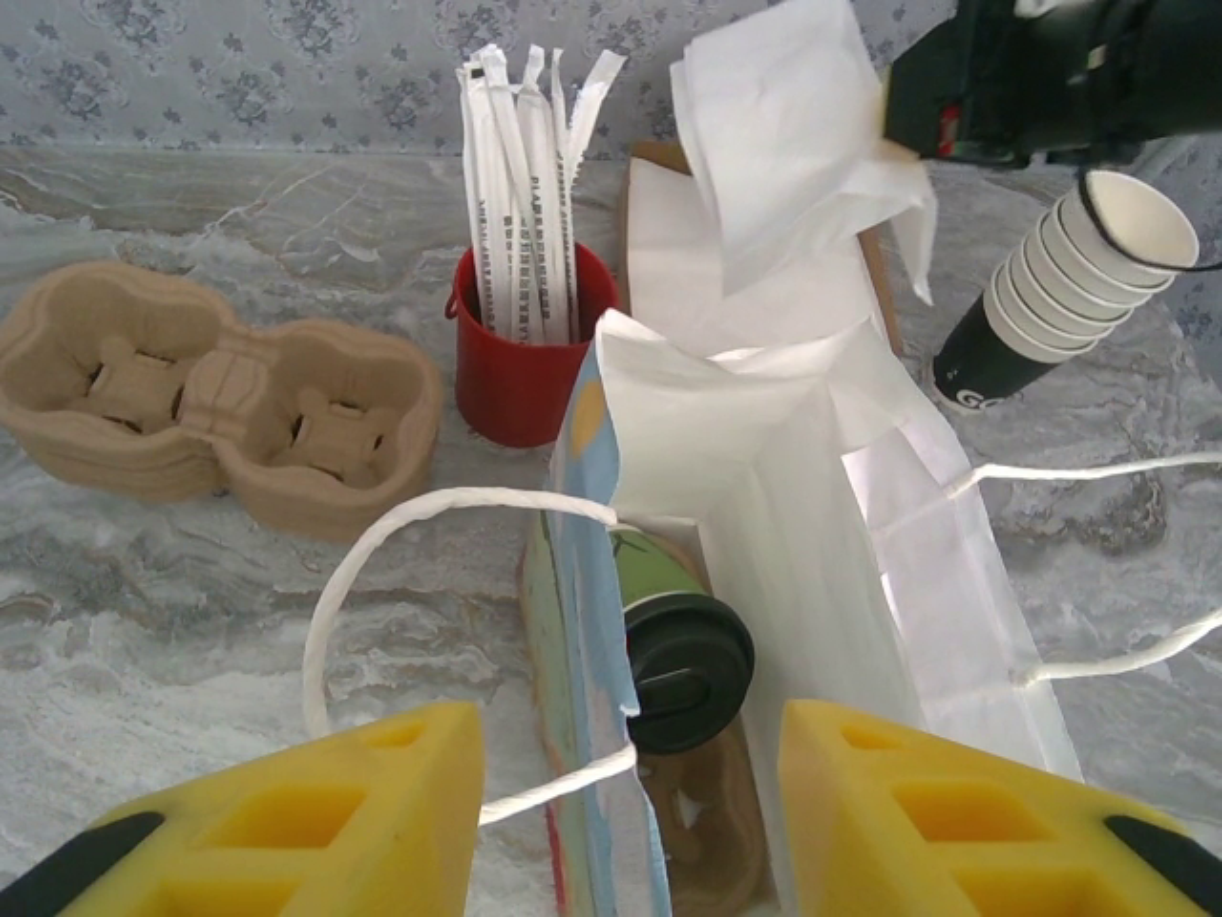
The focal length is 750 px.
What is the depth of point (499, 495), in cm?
17.3
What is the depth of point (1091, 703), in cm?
52.4
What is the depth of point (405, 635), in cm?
45.1
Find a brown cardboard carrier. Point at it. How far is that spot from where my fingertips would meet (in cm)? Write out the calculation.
Where the fingertips would meet: at (630, 741), depth ≈ 9.3 cm
Brown cardboard carrier: at (138, 390), depth ≈ 40.8 cm
Ahead = object depth − fingertip depth = 40.8 − 9.3 = 31.5 cm
Right of the fingertips ≈ -26.6 cm
Down from the fingertips ≈ -7.3 cm
Total distance = √(ahead² + right² + down²) = √(31.5² + (-26.6)² + (-7.3)²) = 41.9 cm
